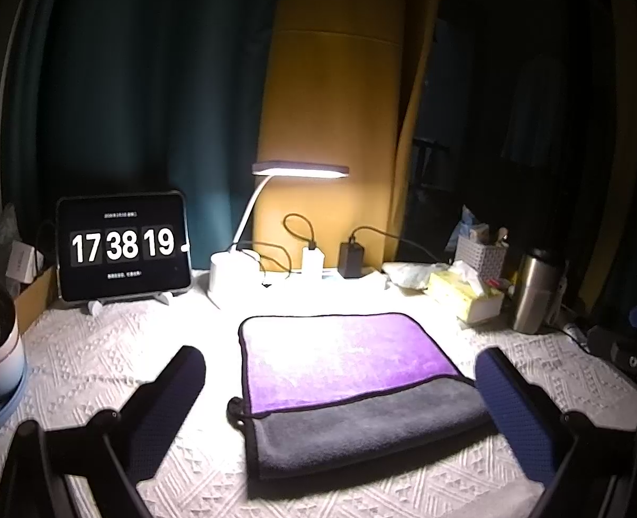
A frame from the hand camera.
- What depth would a depth sensor at the camera report for the lit desk lamp at <300, 171>?
1. 16.7 in 2. 8.4 in
- 1
- which is nearer, the tablet clock at <123, 247> or the towel at <345, 366>
1. the towel 2. the tablet clock
- 1
- Tell me the distance between the camera and point <336, 21>.
1. 18.6 in 2. 8.5 in
- 1
- What's the depth of point <587, 307> in this frame?
1. 37.3 in 2. 80.6 in 3. 54.9 in 4. 25.4 in
- 1
- Is point <93, 306> at a shallower depth than point <178, 125>?
1. No 2. Yes
- 2
- Which would the camera see as farther away: point <607, 307> or point <406, 354>?
1. point <607, 307> 2. point <406, 354>
- 1
- depth from camera for point <191, 389>
1. 8.3 in 2. 3.9 in 3. 0.8 in 4. 1.8 in
- 2
